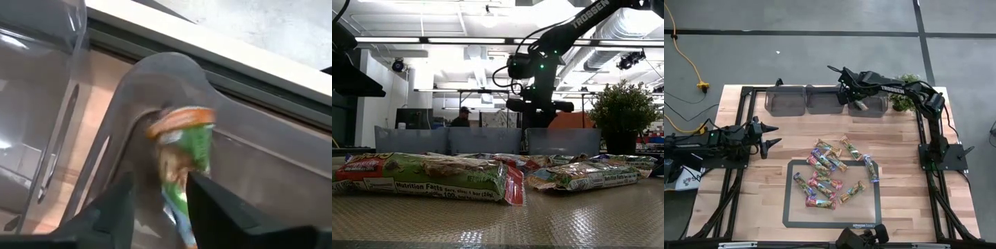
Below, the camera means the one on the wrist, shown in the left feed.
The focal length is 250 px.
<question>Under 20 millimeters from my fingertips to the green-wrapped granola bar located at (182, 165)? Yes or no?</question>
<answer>no</answer>
